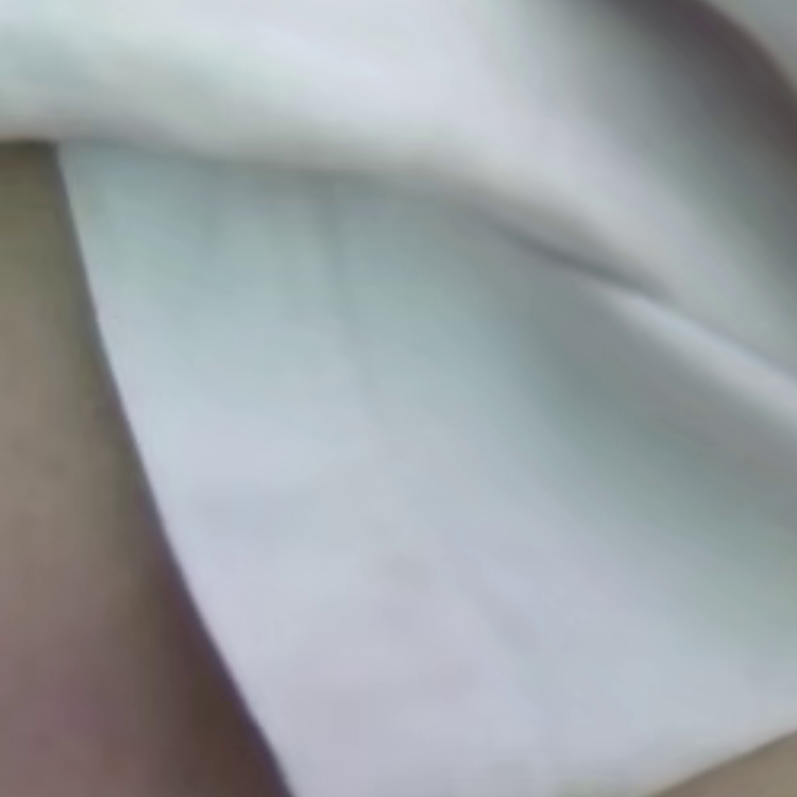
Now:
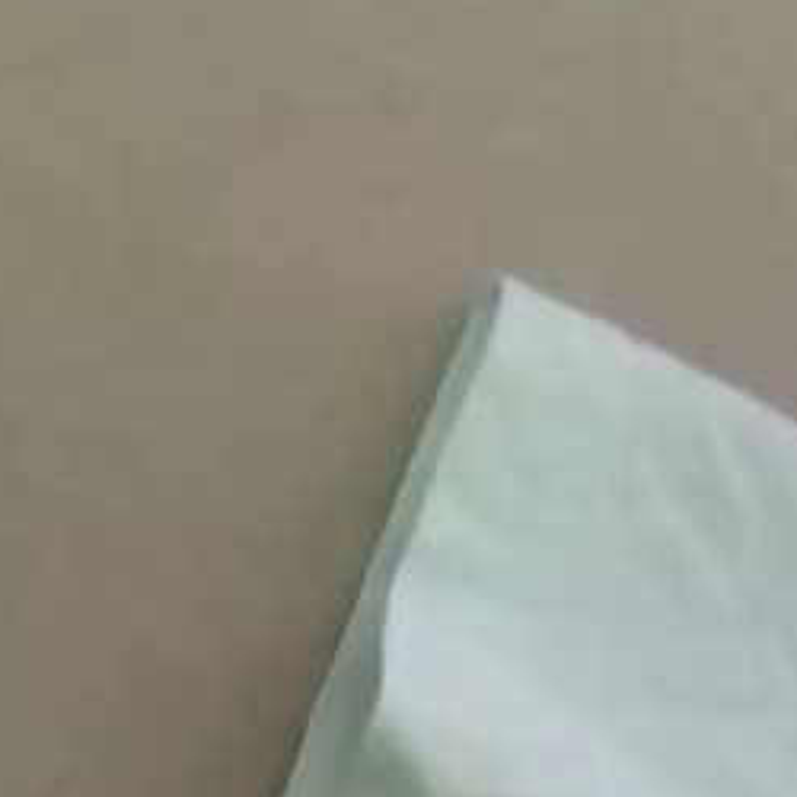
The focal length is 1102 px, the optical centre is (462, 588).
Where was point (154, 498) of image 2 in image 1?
out of view
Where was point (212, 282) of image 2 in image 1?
out of view
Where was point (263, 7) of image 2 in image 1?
out of view
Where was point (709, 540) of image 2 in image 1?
out of view
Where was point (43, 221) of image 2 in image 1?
out of view
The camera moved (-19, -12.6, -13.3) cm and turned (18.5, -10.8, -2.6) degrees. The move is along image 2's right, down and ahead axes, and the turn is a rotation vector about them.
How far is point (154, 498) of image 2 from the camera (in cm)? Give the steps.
In image 1: out of view, so can't triangulate
Depth ≈ 21.1 cm
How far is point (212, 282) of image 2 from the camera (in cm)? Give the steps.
In image 1: out of view, so can't triangulate
Depth ≈ 22.0 cm
